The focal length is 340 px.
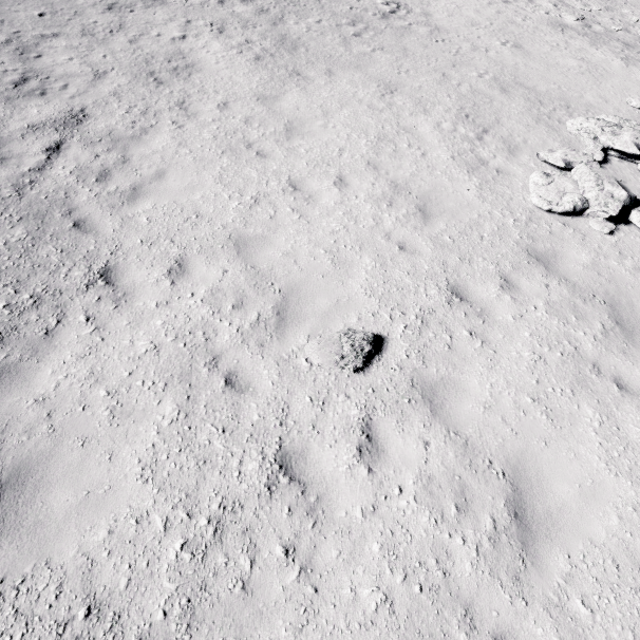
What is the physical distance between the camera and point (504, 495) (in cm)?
426

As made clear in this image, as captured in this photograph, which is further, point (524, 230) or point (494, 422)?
point (524, 230)

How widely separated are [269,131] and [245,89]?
2.27 m

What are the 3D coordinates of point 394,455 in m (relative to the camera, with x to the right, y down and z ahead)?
(0.98, 1.77, 4.42)

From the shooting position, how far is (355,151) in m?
8.53

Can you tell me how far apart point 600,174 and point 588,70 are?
954 cm

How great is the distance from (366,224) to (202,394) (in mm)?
4607

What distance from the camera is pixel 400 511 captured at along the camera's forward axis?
4069 millimetres

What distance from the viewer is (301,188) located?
7.46 metres

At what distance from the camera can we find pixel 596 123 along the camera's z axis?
9625mm

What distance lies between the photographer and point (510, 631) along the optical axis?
3.54m

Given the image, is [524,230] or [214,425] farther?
[524,230]

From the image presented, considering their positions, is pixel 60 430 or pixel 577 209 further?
pixel 577 209

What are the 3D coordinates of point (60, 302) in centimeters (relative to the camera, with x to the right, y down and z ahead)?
(-389, -26, 513)

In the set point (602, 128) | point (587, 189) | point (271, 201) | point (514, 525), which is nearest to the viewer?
point (514, 525)

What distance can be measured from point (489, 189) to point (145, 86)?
9.29m

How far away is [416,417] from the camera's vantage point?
4.74 m

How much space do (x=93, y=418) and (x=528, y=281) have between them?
743 centimetres

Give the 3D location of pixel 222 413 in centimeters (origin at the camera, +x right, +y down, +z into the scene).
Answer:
(-129, 123, 450)

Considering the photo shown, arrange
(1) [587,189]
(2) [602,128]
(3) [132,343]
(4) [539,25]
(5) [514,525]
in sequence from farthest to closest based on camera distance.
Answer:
(4) [539,25] > (2) [602,128] > (1) [587,189] > (3) [132,343] > (5) [514,525]

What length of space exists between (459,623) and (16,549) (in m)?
4.54

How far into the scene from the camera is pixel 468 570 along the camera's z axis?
12.5 feet

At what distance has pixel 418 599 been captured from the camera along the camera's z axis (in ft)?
11.8
